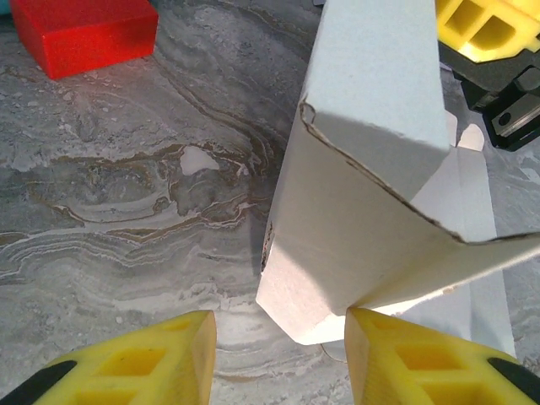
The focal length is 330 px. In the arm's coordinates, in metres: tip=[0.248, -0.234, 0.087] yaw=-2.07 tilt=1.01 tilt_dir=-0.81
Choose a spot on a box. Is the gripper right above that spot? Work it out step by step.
Box: pixel (363, 228)
Where the gripper would land: (209, 346)
Gap right in the image ≈ 0.001 m
Gap up in the image ≈ 0.015 m
Image right, in the arm's axes = (cos(yaw), sin(yaw)) = (cos(-2.07), sin(-2.07)) = (-0.479, -0.878)
Image up, in the arm's axes = (-sin(yaw), cos(yaw)) = (0.878, -0.479)
Move = gap right · image right + gap up · image up = 0.001 · (-0.479, -0.878) + 0.015 · (0.878, -0.479) = (0.013, -0.008) m
Target = tip + move = (0.248, -0.234) + (0.013, -0.008) = (0.261, -0.242) m
Length of the move = √(0.013² + (-0.008)²) = 0.015 m
Lined up (within 0.02 m)? 0.015 < 0.02, so yes
